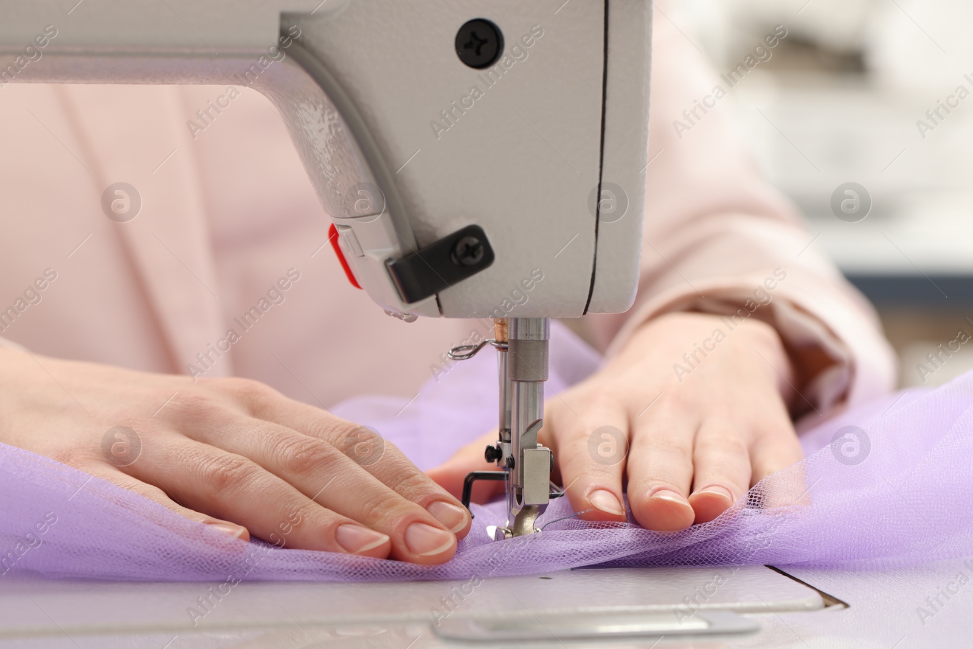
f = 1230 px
In this image, the depth of the red lever is roughly 422 millimeters.
